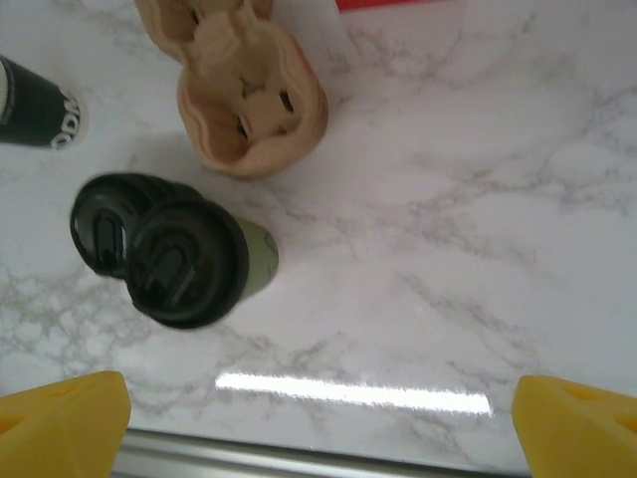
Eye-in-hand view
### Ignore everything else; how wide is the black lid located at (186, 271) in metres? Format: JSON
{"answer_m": 0.080}

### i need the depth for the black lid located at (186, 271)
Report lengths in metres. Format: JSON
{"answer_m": 0.243}

